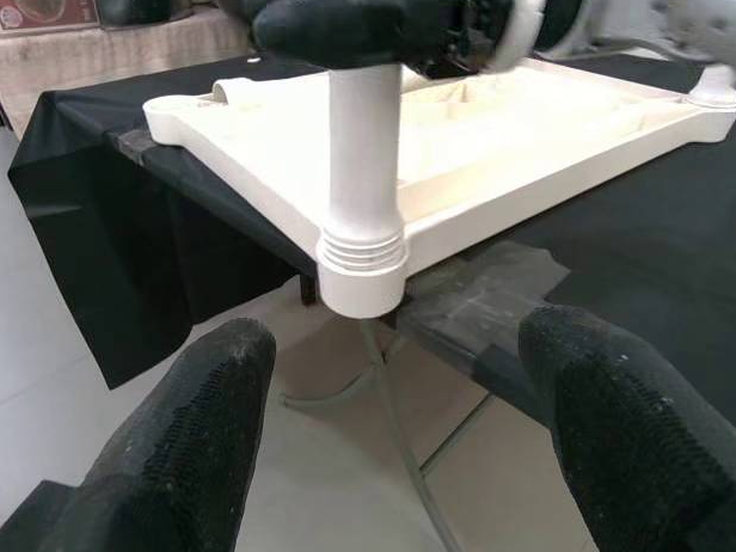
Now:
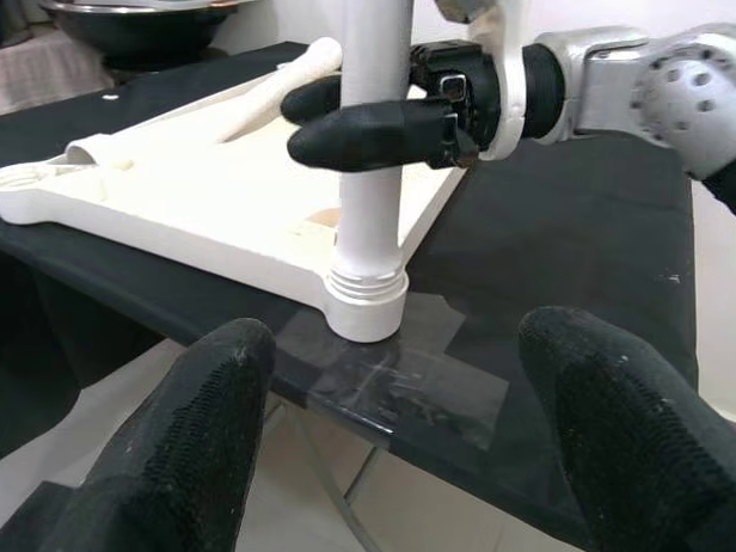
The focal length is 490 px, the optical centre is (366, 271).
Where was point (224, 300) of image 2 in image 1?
hidden
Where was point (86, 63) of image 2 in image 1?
[234, 37]
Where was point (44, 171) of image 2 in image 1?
[189, 103]
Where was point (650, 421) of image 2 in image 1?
on the gripper
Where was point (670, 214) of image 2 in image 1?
out of view
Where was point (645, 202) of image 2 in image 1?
out of view
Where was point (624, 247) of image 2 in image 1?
out of view
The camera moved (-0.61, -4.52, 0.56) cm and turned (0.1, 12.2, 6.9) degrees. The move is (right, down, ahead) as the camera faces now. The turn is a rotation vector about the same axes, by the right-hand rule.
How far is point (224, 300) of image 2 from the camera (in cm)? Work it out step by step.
Match in image 1: hidden, so can't triangulate
Depth ≈ 35.4 cm
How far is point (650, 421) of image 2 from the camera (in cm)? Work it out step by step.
Match in image 1: it moves with the camera, so can't triangulate
Depth ≈ 6.5 cm
